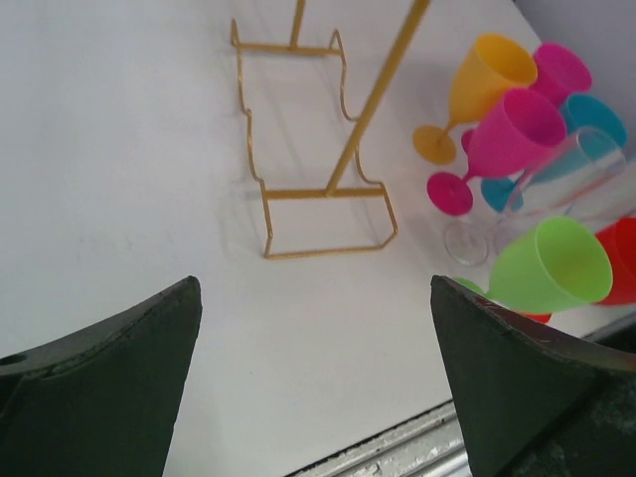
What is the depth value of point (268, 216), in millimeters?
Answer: 421
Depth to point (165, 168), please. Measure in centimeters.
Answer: 45.4
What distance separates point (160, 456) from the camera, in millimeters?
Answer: 110
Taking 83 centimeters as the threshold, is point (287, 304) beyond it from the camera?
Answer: No.
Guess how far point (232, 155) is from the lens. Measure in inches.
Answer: 19.2
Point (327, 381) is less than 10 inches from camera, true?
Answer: No.
